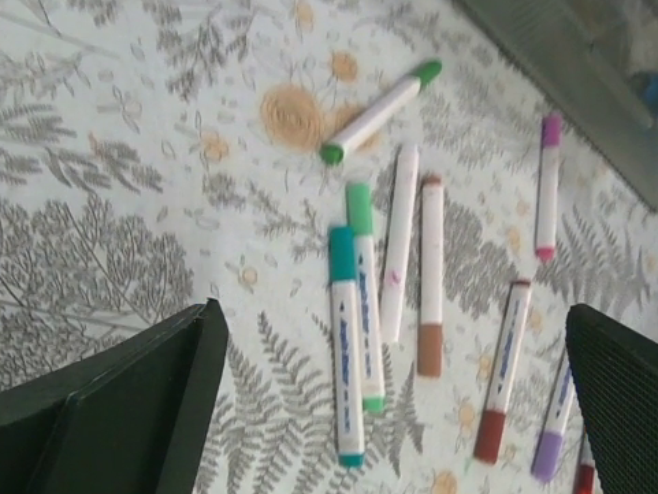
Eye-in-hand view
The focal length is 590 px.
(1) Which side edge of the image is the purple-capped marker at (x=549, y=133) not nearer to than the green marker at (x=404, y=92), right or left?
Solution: left
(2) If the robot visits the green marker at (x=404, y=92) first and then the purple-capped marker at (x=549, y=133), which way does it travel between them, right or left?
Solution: right
